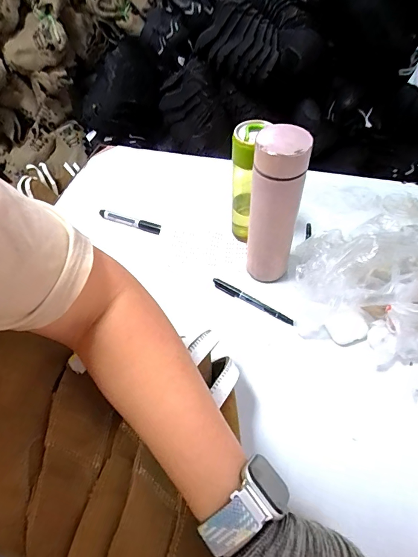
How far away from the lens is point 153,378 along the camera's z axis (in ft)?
0.891

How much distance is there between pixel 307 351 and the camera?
50.0 cm

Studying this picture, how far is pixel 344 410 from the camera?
1.473ft

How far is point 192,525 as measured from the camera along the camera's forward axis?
0.274 metres

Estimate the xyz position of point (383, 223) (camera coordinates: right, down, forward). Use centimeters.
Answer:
(27.5, -8.7, 57.3)

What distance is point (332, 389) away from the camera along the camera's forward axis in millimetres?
466

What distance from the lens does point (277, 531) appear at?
244mm

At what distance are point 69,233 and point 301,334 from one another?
35.8cm

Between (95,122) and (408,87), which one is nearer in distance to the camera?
(408,87)

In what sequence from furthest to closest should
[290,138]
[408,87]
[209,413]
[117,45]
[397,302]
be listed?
1. [117,45]
2. [408,87]
3. [397,302]
4. [290,138]
5. [209,413]

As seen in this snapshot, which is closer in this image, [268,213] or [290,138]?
[290,138]

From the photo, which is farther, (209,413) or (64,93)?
(64,93)

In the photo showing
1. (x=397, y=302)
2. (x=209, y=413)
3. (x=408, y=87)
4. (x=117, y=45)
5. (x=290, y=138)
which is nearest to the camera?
(x=209, y=413)

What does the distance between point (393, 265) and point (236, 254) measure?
240 mm

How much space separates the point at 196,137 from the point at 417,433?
1.449m

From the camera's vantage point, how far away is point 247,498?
244mm

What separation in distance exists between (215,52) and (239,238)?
1.118m

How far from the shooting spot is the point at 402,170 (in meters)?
1.484

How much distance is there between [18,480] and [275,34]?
1518 millimetres

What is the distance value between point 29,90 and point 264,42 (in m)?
1.183

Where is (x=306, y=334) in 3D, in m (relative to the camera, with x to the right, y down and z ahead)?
(0.138, 0.080, 0.513)

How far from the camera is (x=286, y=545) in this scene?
0.240 meters

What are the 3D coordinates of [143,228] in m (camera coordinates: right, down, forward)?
(-0.117, -0.089, 0.648)
